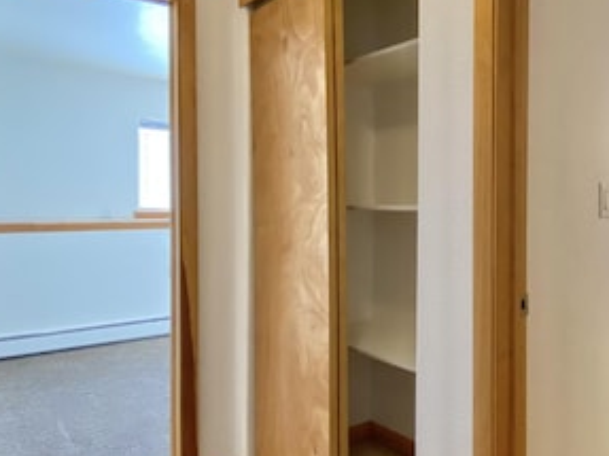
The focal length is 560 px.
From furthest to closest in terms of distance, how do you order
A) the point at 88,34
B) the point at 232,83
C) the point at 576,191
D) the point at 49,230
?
1. the point at 49,230
2. the point at 88,34
3. the point at 232,83
4. the point at 576,191

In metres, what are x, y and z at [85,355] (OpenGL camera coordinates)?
(-1.74, -1.08, -5.45)

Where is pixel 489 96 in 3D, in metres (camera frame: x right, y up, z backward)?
(0.43, 0.31, -1.22)

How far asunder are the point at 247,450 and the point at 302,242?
3.40 ft

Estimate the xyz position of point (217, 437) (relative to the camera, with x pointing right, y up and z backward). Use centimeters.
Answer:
(-32, -90, -260)

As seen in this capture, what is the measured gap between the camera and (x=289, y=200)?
2.22 metres

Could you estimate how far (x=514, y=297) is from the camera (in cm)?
126

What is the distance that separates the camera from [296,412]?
221cm

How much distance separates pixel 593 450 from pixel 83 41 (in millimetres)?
4679

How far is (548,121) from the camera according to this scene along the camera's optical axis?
144cm

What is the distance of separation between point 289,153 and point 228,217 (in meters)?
0.53

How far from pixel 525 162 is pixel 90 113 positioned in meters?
5.19

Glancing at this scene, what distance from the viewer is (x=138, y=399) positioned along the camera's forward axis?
4.03m

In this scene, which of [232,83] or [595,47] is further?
[232,83]

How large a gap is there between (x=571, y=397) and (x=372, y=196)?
1.42m

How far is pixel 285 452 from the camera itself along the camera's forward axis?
2306 mm

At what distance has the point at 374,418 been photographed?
3012 mm

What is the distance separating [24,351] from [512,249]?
508 cm

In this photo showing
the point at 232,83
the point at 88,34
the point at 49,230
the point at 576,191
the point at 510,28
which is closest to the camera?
the point at 510,28

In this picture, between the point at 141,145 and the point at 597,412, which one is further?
the point at 141,145

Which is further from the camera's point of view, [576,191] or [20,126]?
[20,126]

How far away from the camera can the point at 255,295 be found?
2511 millimetres

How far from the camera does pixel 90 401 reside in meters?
4.05
